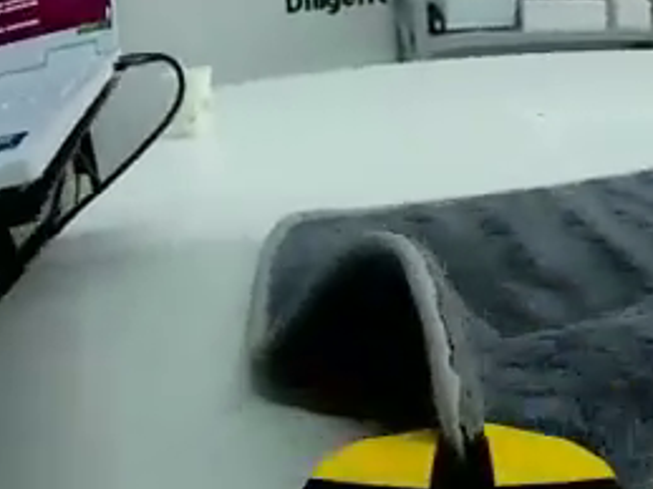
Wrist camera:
Of point <56, 336> and point <495, 376>, which sits deeper in the scene?
point <56, 336>
Not the pixel distance, the real one: how far is point <69, 92> from point <490, 34>, in inches? Just the number.
89.7
Depth to point <76, 51>, please. (Unit: inches) Just the number.
12.0
Is point <533, 439> in excess of 2 inches from the lens?
yes
Is point <28, 112> nearer the camera than point <69, 92>, or is it the reverse?
point <28, 112>
